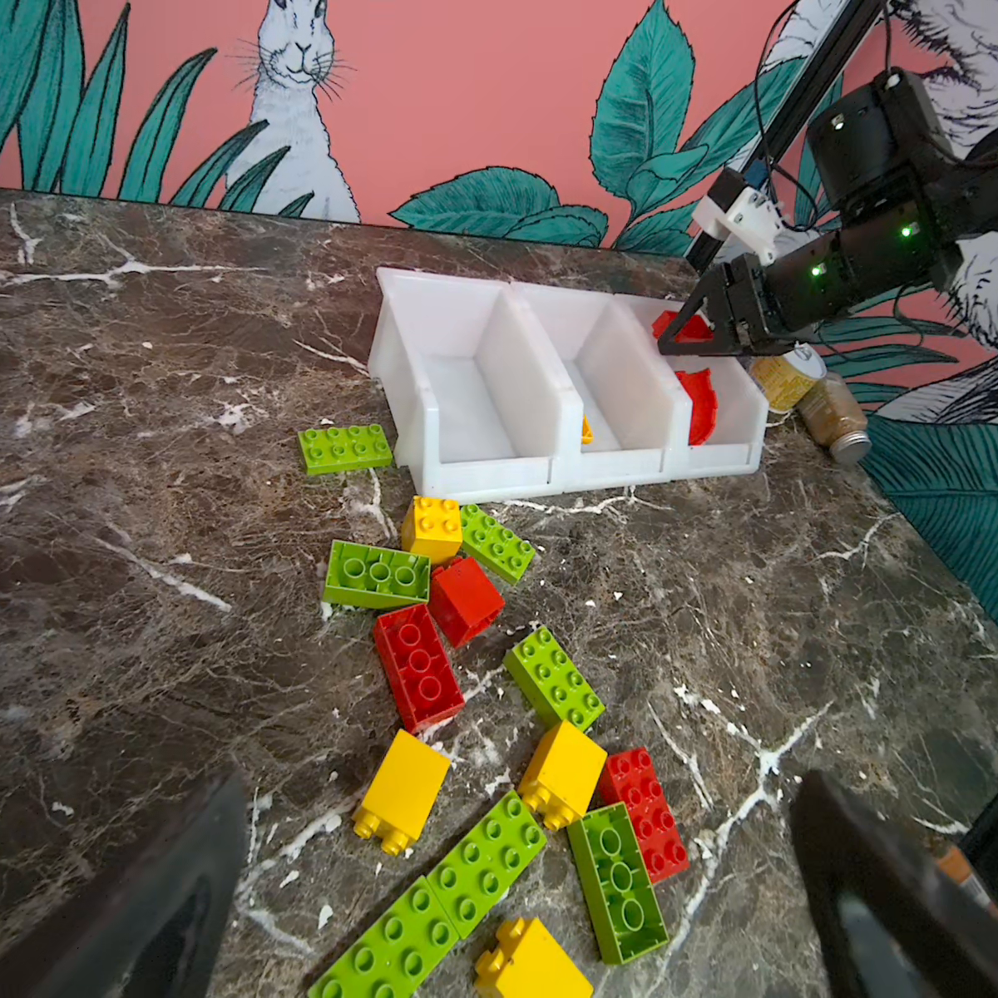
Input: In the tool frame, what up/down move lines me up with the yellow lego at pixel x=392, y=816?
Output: The TCP, moving up or down in the tool frame to center on the yellow lego at pixel x=392, y=816, needs to go 17.1 centimetres down.
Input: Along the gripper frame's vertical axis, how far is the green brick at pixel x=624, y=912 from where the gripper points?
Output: The TCP, moving up or down in the gripper frame to center on the green brick at pixel x=624, y=912, needs to go 24.5 centimetres down.
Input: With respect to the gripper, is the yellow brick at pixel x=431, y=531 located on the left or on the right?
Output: Pretty sure it's left.
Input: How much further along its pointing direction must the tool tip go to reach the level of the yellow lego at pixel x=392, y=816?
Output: Something like 11.5 centimetres.
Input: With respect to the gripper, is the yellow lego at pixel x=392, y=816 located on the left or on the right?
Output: Left!
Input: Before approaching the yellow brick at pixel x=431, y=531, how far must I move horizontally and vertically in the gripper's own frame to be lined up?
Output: Go 5.0 centimetres to the left and 10.6 centimetres down.
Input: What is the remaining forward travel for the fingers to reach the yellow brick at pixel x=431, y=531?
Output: 25.5 centimetres along the approach axis.
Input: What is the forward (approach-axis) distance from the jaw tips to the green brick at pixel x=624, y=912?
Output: Roughly 11.1 centimetres ahead of the tips.
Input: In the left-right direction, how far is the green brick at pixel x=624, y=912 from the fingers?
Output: Should be 6.3 centimetres to the right.
